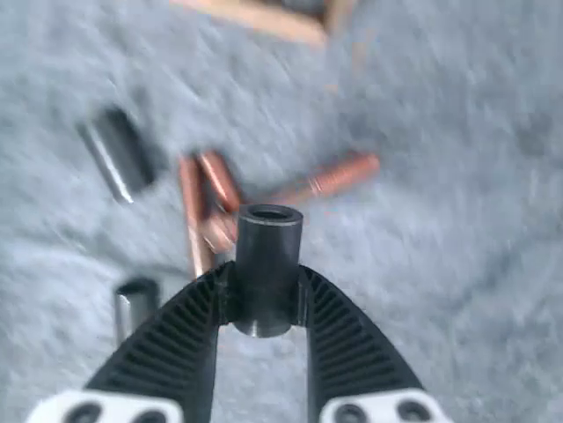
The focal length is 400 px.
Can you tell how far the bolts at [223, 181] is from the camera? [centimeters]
16.2 centimeters

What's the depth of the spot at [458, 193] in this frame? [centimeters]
17.1 centimeters

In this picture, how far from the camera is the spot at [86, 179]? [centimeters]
17.3 centimeters

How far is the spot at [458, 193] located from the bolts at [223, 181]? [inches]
3.9 inches

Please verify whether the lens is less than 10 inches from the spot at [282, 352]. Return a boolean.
true

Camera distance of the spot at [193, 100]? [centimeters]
16.3 centimeters

